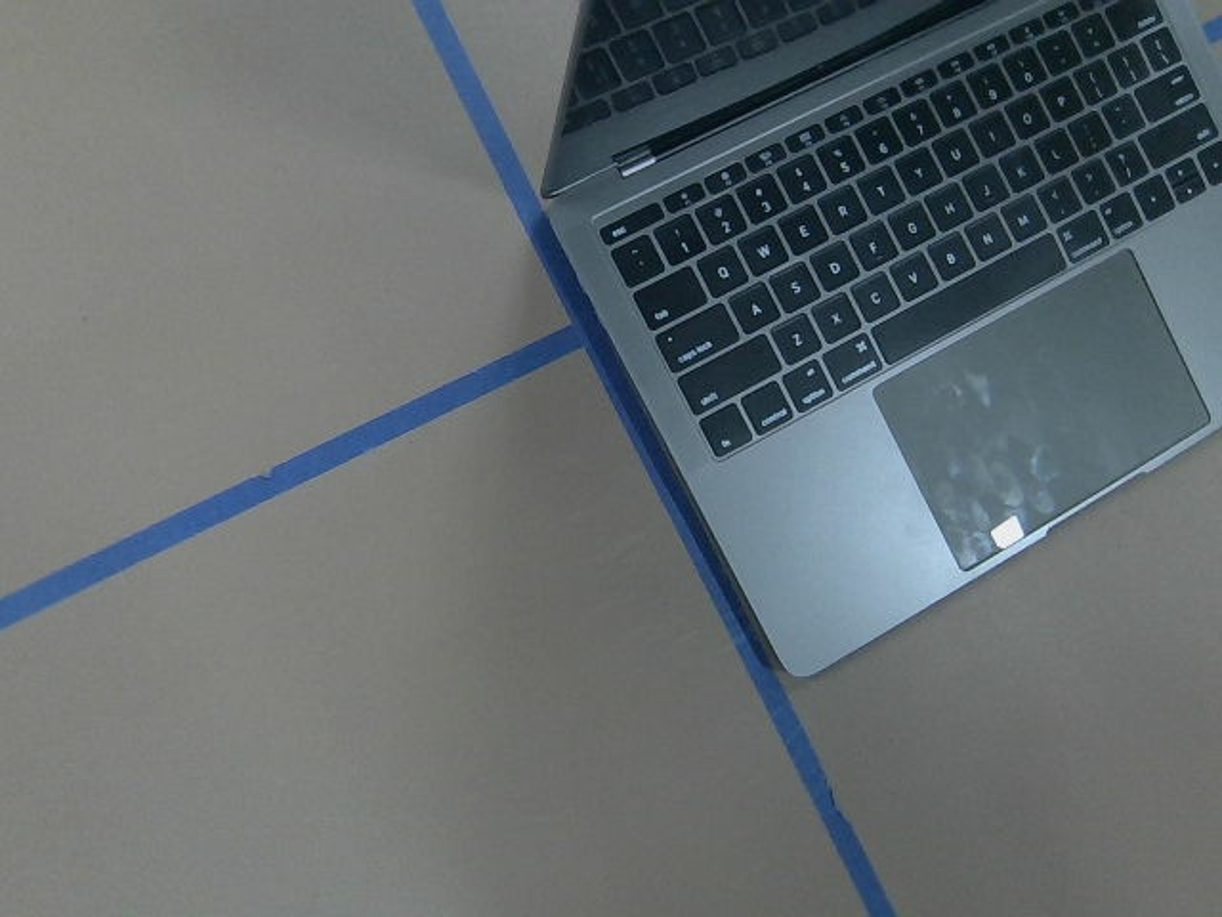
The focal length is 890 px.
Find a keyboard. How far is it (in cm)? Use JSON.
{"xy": [787, 276], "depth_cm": 35.2}
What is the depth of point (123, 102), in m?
0.32
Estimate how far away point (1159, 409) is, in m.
0.38
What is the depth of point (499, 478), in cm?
33.8
